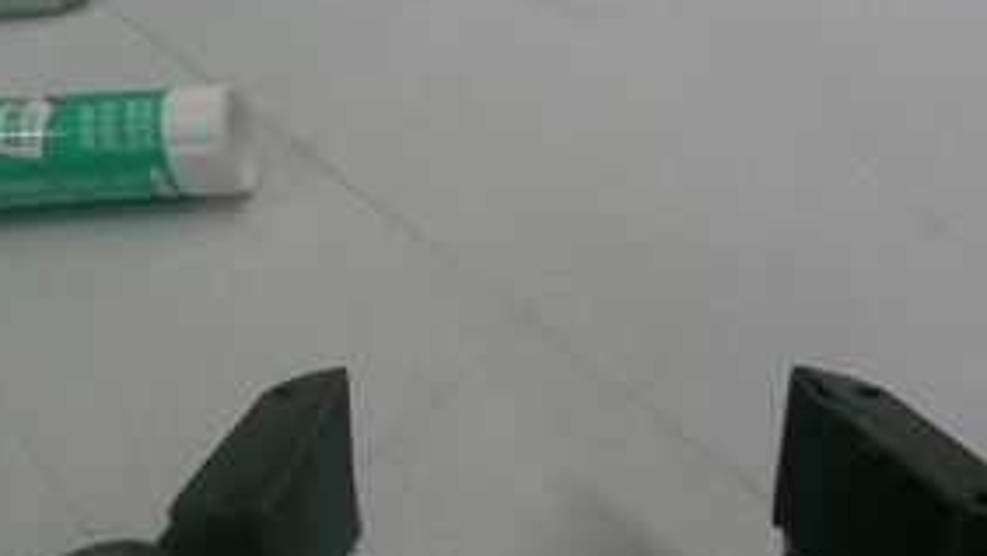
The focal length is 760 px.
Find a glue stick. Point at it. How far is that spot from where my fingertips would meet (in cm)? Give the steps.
Where the fingertips would meet: pixel (558, 438), depth ≈ 11.2 cm
Glue stick: pixel (148, 145), depth ≈ 17.0 cm
Ahead = object depth - fingertip depth = 17.0 - 11.2 = 5.8 cm
Right of the fingertips ≈ -8.7 cm
Down from the fingertips ≈ -6.2 cm
Total distance = √(ahead² + right² + down²) = √(5.8² + (-8.7)² + (-6.2)²) = 12.2 cm
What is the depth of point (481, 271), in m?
0.171
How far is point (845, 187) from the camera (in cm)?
18.2
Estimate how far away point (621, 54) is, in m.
0.214
